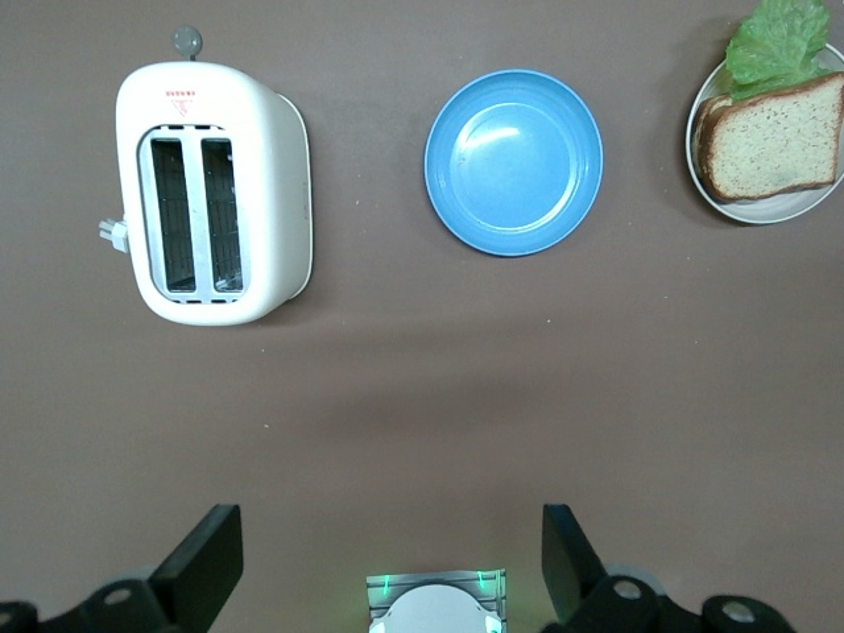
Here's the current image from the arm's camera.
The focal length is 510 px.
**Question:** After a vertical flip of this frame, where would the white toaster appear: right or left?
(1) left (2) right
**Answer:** (1) left

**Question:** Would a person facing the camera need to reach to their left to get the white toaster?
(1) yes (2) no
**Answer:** (2) no

